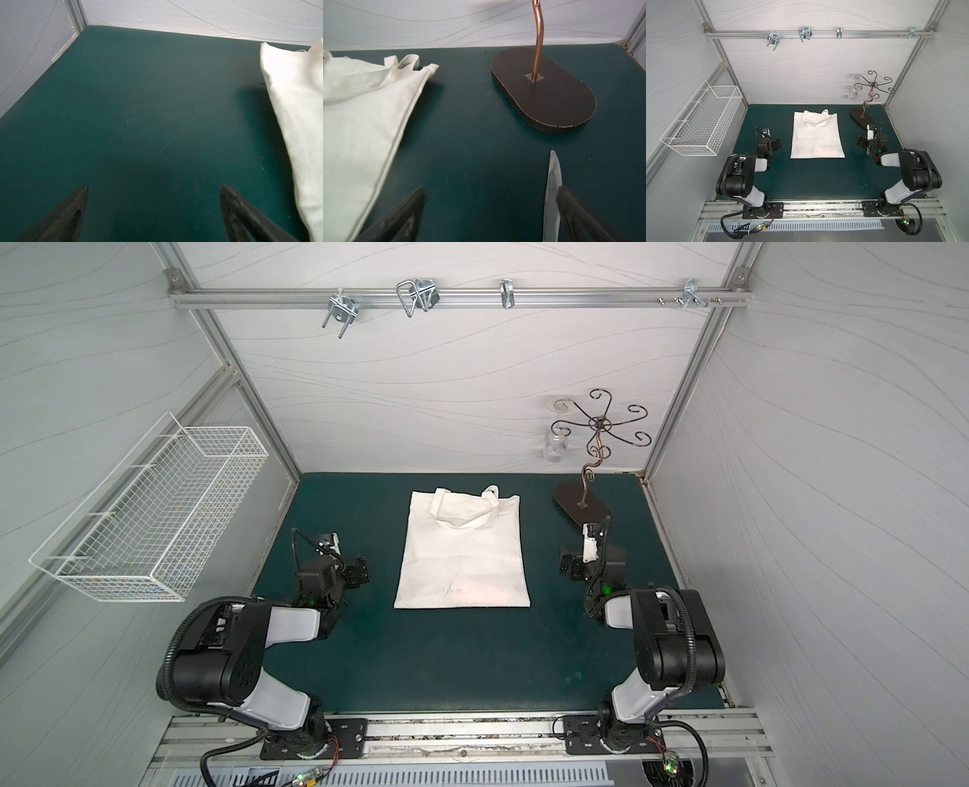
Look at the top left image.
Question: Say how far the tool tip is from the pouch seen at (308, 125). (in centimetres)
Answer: 18.6 centimetres.

